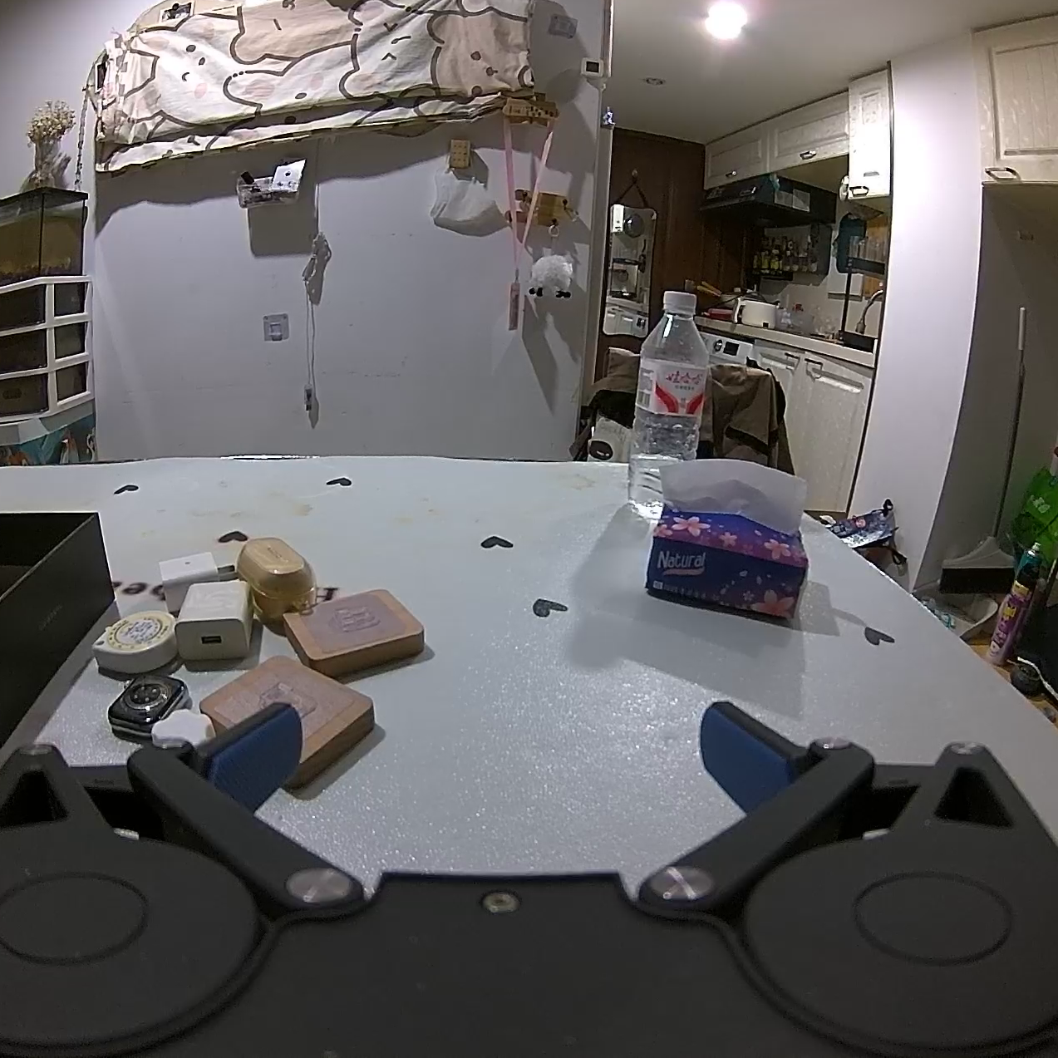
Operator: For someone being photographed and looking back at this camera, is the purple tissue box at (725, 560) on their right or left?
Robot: Left
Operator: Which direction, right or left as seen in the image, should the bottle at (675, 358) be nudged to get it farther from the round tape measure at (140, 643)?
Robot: Right
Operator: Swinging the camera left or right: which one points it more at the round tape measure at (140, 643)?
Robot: Left
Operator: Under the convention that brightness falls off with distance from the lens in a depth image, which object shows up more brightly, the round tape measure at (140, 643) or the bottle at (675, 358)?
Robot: The round tape measure
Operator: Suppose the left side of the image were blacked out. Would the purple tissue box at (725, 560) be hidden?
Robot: No
